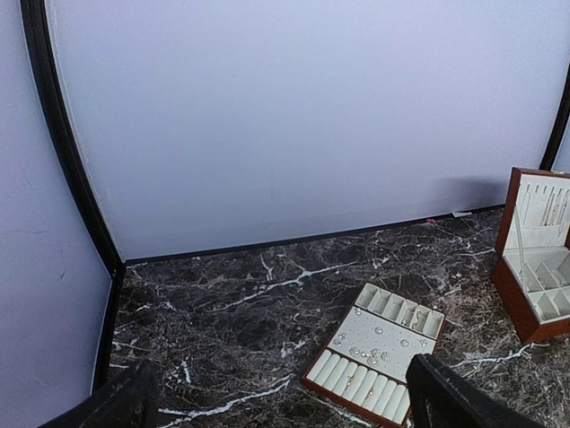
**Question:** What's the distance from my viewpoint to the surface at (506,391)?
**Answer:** 337 mm

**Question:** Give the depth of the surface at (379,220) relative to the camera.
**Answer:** 691 mm

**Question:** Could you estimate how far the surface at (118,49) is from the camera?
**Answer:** 378 mm

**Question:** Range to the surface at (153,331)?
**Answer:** 451 mm

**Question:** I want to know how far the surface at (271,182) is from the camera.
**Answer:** 576 mm

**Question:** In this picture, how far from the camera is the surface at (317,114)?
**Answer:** 516 mm

